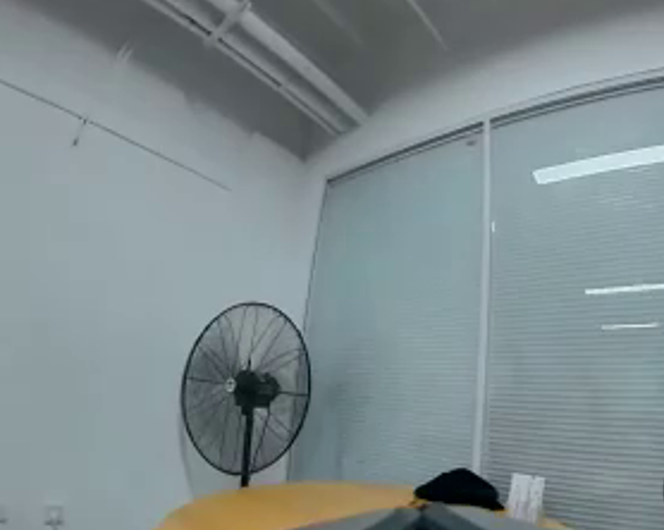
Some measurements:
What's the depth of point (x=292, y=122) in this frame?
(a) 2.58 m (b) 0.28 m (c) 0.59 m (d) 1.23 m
(a)
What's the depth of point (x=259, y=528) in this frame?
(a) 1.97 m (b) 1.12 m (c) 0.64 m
(c)
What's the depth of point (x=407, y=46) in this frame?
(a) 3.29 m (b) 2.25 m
(b)
